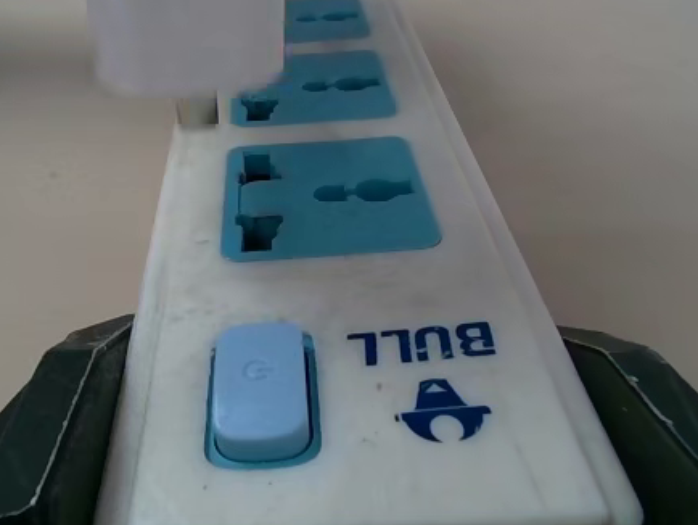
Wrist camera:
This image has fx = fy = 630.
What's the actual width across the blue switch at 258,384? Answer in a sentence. The blue switch at 258,384 measures 0.4 inches across.
